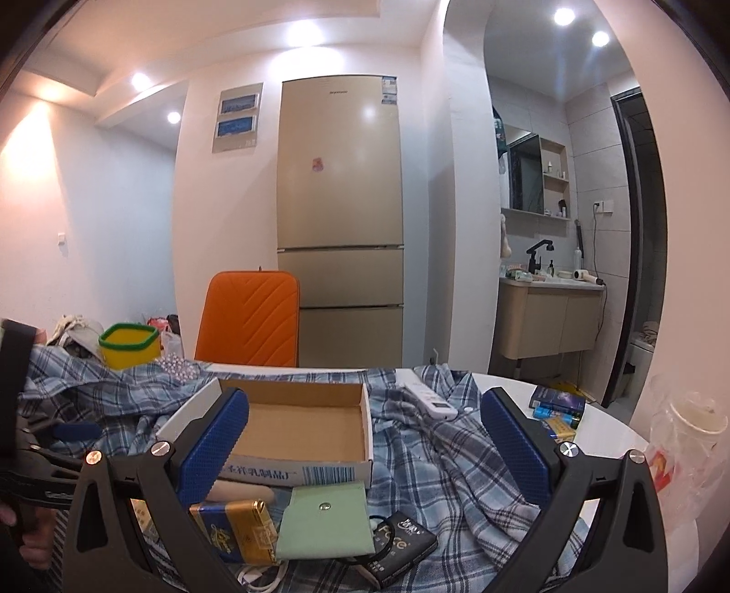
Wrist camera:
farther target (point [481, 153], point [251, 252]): Point [251, 252].
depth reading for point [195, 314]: 168cm.
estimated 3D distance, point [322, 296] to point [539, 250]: 146cm.
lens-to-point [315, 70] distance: 134cm.
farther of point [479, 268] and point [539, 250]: Point [539, 250].
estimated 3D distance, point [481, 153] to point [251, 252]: 140cm.
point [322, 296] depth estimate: 115cm.
